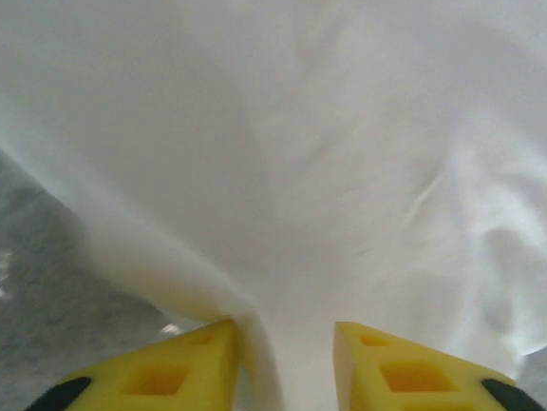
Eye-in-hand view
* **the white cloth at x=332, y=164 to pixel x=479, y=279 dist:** 8.2 centimeters.
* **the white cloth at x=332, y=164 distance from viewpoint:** 11.2 centimeters.
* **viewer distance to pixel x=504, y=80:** 12.8 centimeters.
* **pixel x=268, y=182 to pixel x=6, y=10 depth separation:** 2.8 centimeters.
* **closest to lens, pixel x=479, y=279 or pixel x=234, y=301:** Pixel x=234, y=301.
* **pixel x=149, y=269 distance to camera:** 10.0 centimeters.
